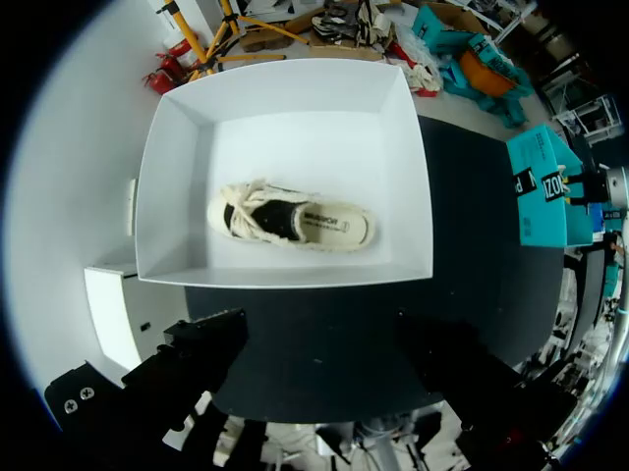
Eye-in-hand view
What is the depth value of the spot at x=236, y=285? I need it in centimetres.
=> 20.6 cm
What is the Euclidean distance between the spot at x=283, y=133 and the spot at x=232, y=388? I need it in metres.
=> 0.536 m
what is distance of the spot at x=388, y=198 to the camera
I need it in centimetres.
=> 33.8 cm
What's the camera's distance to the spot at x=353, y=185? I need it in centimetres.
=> 33.9 cm
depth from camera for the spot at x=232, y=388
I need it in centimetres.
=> 34.5 cm
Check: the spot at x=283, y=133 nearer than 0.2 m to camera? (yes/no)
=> no
